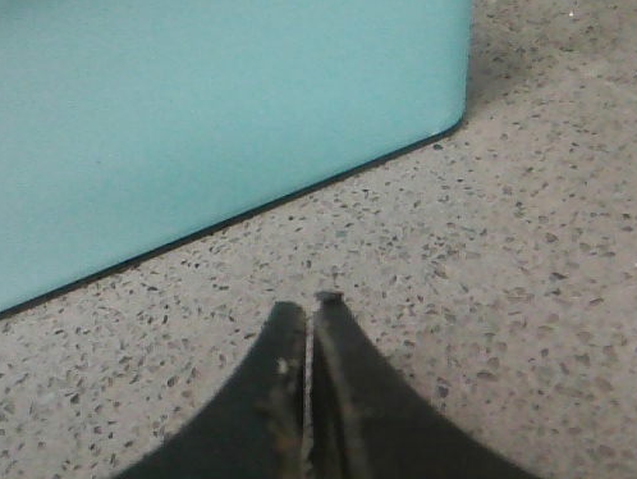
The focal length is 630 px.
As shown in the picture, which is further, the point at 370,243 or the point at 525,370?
the point at 370,243

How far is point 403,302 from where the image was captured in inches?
6.52

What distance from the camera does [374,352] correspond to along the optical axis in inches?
3.71

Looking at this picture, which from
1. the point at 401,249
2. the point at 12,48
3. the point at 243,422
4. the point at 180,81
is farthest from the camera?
the point at 401,249

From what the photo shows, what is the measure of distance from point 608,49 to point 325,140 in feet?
0.392

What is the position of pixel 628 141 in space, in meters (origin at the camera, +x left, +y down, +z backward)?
(-0.094, -0.030, -0.194)

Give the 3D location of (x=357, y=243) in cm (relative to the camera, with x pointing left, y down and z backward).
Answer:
(-1.1, 0.1, -18.3)

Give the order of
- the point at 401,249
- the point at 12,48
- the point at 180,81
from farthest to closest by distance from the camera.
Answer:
the point at 401,249, the point at 180,81, the point at 12,48

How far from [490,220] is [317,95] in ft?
0.198

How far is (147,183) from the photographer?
173mm

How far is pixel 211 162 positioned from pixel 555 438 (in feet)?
0.357

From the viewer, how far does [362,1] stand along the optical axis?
0.531ft

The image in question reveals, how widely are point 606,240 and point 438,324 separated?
2.02 inches

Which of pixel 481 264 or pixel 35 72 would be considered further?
pixel 481 264

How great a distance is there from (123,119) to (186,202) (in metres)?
0.034

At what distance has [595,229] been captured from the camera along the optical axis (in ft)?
0.564

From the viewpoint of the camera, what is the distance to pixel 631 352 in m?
0.146

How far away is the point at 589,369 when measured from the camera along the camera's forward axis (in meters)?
0.144

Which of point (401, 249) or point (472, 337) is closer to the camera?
point (472, 337)

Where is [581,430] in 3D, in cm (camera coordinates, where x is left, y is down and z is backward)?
(-5.4, 3.9, -13.5)

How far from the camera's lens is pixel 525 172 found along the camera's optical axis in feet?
0.631

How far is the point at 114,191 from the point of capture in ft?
0.558

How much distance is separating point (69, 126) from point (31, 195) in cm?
2.2
